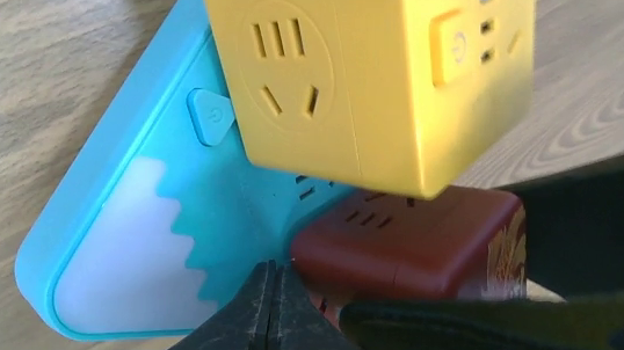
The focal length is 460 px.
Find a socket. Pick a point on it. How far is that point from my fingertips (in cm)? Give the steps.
Where the fingertips would meet: at (276, 272), depth ≈ 14.9 cm
Socket: at (377, 57), depth ≈ 8.4 cm
Forward = object depth - fingertip depth = 8.4 - 14.9 = -6.5 cm
Right of the fingertips ≈ 2.1 cm
Down from the fingertips ≈ -4.7 cm
Distance = sqrt(forward^2 + right^2 + down^2) = sqrt((-6.5)^2 + 2.1^2 + (-4.7)^2) = 8.3 cm
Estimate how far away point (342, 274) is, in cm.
13.2
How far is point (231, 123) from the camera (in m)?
0.12
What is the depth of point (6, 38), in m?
0.13
